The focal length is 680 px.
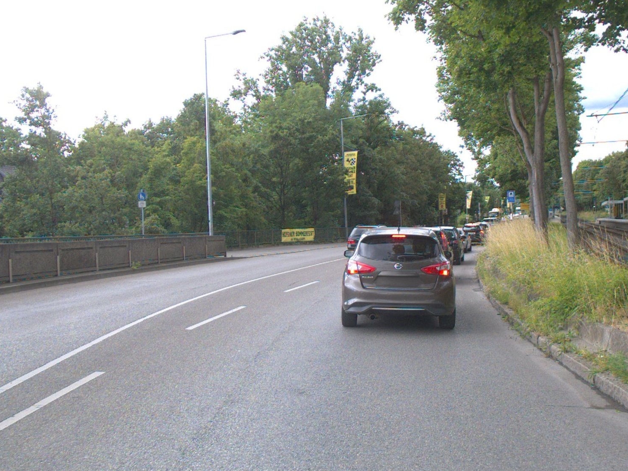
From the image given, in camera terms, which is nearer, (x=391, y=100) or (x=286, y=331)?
(x=286, y=331)

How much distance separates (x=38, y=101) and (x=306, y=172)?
96.6ft

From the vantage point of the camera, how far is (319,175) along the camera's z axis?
2211 inches

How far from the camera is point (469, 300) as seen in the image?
563 inches

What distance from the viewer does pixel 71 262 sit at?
19.3m

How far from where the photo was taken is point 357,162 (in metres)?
66.3

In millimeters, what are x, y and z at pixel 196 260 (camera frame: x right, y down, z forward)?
(-4658, 930, 27233)

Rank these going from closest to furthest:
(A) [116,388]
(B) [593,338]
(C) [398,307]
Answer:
(A) [116,388]
(B) [593,338]
(C) [398,307]

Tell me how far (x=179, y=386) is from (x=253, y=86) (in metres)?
72.7

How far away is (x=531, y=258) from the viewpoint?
46.3 feet

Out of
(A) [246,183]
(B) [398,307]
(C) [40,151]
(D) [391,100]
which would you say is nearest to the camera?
(B) [398,307]

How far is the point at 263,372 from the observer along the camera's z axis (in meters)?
7.39

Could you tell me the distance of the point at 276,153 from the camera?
183 feet

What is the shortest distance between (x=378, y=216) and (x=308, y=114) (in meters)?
12.9

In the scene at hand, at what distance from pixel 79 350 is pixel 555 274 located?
22.9 ft

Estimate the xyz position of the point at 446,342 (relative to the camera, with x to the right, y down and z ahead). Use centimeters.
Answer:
(182, 139, 937)

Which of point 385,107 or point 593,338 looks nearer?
point 593,338

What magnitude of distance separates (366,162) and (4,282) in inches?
2010

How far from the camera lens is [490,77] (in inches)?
799

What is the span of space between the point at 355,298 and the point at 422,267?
1.09 meters

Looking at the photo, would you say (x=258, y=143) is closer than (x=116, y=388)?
No

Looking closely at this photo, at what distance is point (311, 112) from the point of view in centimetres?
5771

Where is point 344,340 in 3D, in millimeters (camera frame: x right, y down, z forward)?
(428, 1383, 9463)
